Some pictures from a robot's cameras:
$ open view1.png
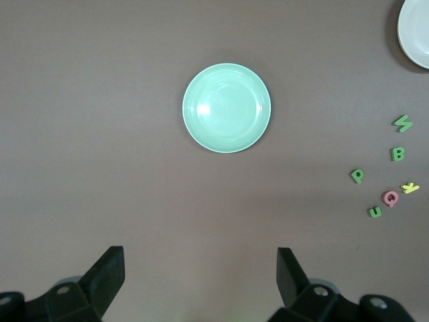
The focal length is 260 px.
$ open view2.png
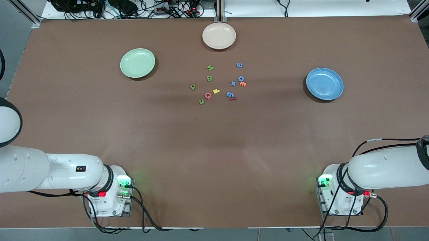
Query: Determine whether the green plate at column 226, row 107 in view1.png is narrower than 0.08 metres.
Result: No.
